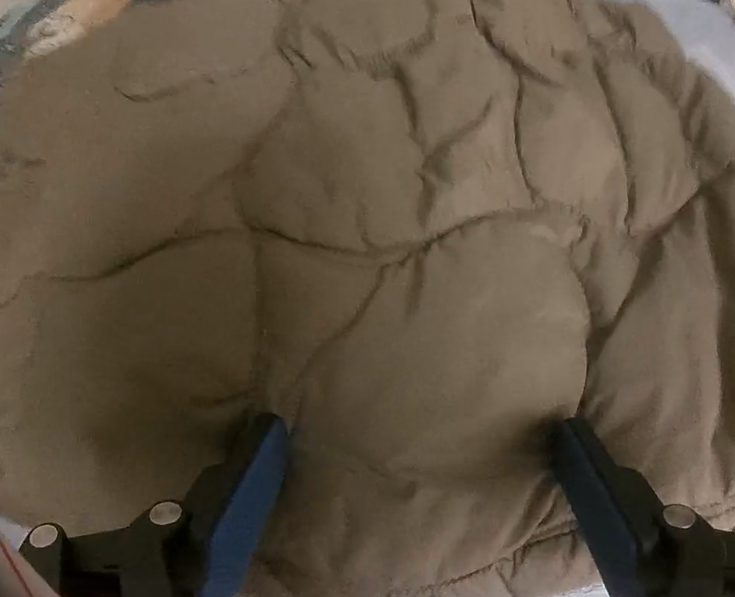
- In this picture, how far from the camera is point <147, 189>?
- 15.7 cm
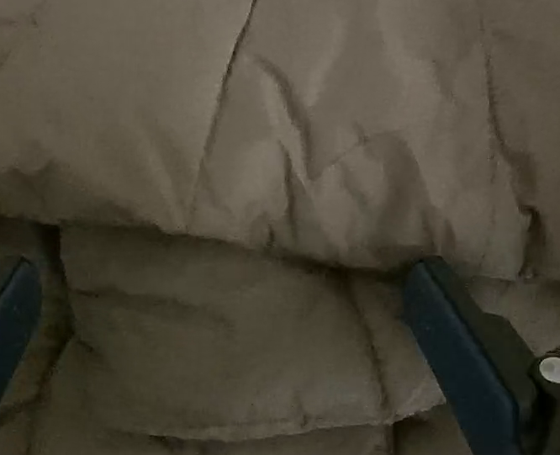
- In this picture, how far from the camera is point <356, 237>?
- 11.5 cm
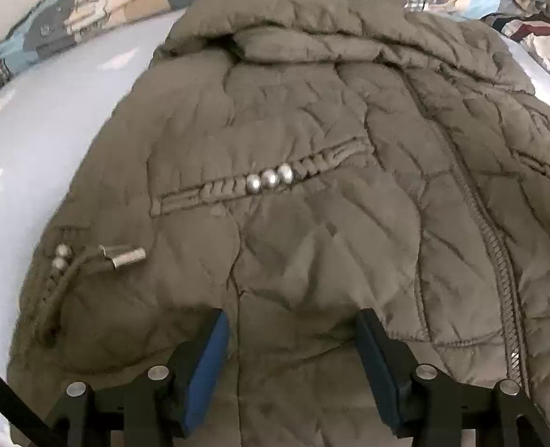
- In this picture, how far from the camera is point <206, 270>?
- 14.2 cm
